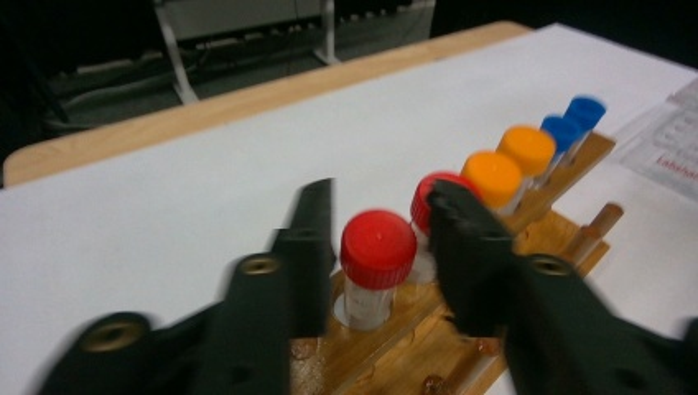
Q: Please report the distance between the lens and the surface at (99, 234). Use a full sentence.
A: Measured from the camera, the surface at (99, 234) is 10.3 inches away.
Q: What's the camera's distance to the end red-capped tube near (377, 247)? Use a full sentence.
A: From the viewpoint of this photo, the end red-capped tube near (377, 247) is 3.6 inches away.
Q: How far from the camera would you say the surface at (102, 78) is? Use a full sentence.
A: From the viewpoint of this photo, the surface at (102, 78) is 66.9 inches away.
Q: Depth of the surface at (173, 101) from the viewer? Use a full sentence.
A: Along the camera's viewing axis, the surface at (173, 101) is 61.8 inches out.
Q: What's the distance to the surface at (494, 37) from the camera position? Use a full sentence.
A: The z-distance from the camera to the surface at (494, 37) is 24.8 inches.
Q: Depth reading at the surface at (293, 234)? Use a full sentence.
A: The range from the camera to the surface at (293, 234) is 3.1 inches.
Q: Who is nearer to the camera, the surface at (430, 280) or the surface at (405, 196)? Use a full sentence.
A: The surface at (430, 280) and the surface at (405, 196) differ in depth, and the closer of them is the surface at (430, 280).
Q: I'd like to know the distance between the end red-capped tube near (377, 247) and the surface at (173, 101). Use a full sentence.
A: Measured in 3D, the distance from the end red-capped tube near (377, 247) to the surface at (173, 101) is 68.1 inches.
